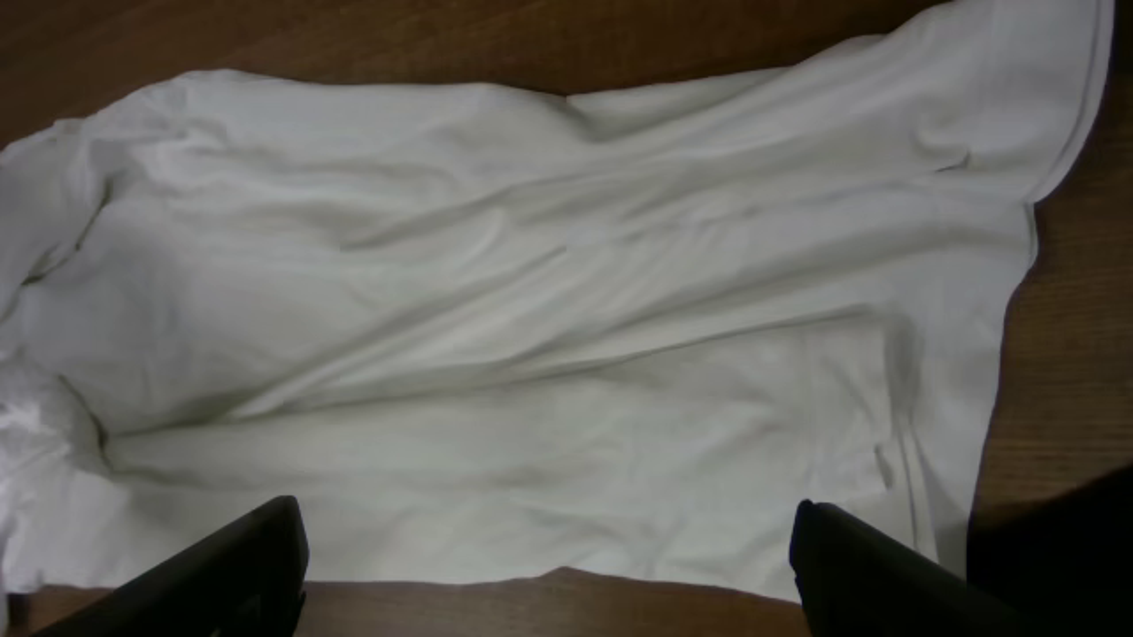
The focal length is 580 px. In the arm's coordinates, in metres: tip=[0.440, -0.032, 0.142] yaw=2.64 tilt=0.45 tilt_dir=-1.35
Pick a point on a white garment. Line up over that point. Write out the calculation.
White garment: at (549, 326)
Where the gripper would land: (674, 367)
Offset right in the image: about -0.055 m
Offset up in the image: about 0.015 m
Image right, in the arm's axes = (cos(yaw), sin(yaw)) = (cos(2.64), sin(2.64)) = (-0.877, 0.481)
Image up, in the arm's axes = (-sin(yaw), cos(yaw)) = (-0.481, -0.877)
Move = offset right * image right + offset up * image up = -0.055 * (-0.877, 0.481) + 0.015 * (-0.481, -0.877) = (0.041, -0.040) m
New position = tip + move = (0.440, -0.032) + (0.041, -0.040) = (0.481, -0.072) m
Length of the move = sqrt(0.041^2 + (-0.040)^2) = 0.057 m
Lined up to begin with (within 0.02 m)? 0.057 >= 0.02, so no
